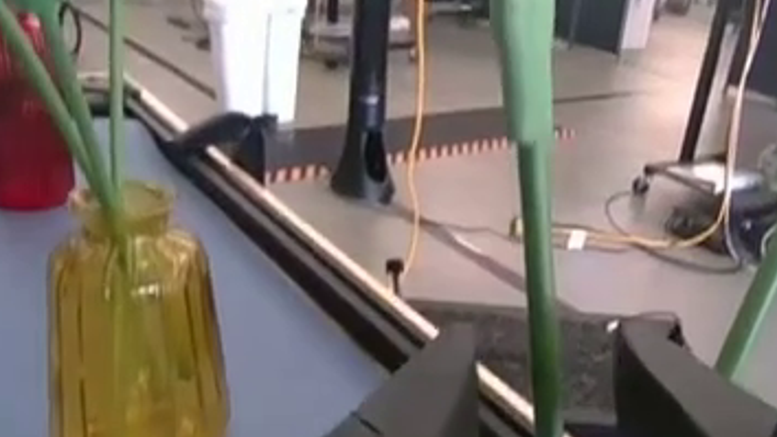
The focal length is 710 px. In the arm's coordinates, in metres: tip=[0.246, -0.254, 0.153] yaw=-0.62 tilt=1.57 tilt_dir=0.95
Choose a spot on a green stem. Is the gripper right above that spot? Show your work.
Green stem: at (538, 233)
Going straight down, the gripper lands at: (550, 358)
Offset right in the image ~ -0.004 m
Offset up in the image ~ 0.004 m
Image right, in the arm's axes = (cos(yaw), sin(yaw)) = (cos(-0.62), sin(-0.62)) = (0.814, -0.581)
Image up, in the arm's axes = (-sin(yaw), cos(yaw)) = (0.581, 0.814)
Move = offset right * image right + offset up * image up = -0.004 * (0.814, -0.581) + 0.004 * (0.581, 0.814) = (-0.001, 0.006) m
Goal = tip + move = (0.246, -0.254) + (-0.001, 0.006) = (0.245, -0.248) m
Length of the move = sqrt((-0.001)**2 + 0.006**2) = 0.006 m
Lined up (within 0.02 m)? 0.006 < 0.02, so yes
